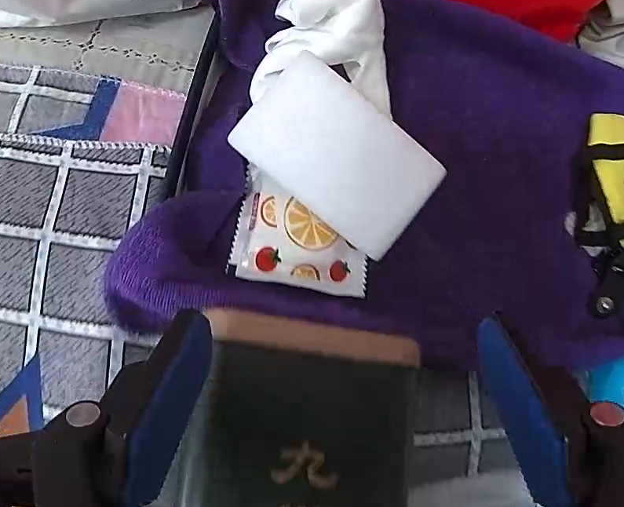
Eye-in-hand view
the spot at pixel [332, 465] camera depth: 14.6 cm
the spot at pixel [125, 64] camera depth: 23.5 cm
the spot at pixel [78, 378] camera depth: 18.6 cm
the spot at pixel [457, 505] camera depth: 20.8 cm
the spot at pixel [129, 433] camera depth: 7.4 cm
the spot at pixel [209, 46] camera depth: 21.6 cm
